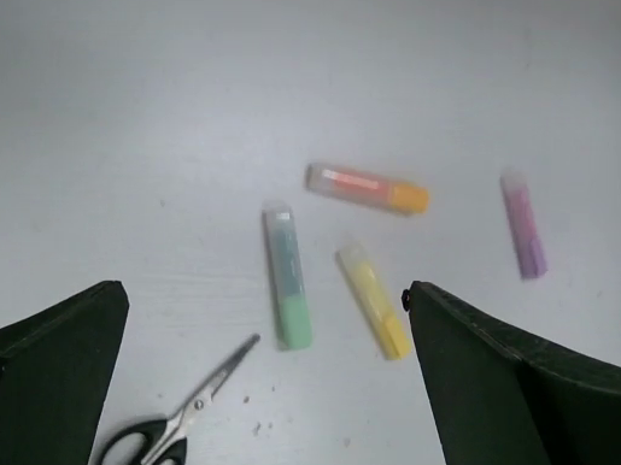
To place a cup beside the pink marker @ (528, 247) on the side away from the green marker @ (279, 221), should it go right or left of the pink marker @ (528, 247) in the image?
right

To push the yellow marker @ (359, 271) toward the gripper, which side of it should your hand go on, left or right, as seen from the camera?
right

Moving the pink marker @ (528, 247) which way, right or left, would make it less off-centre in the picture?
left

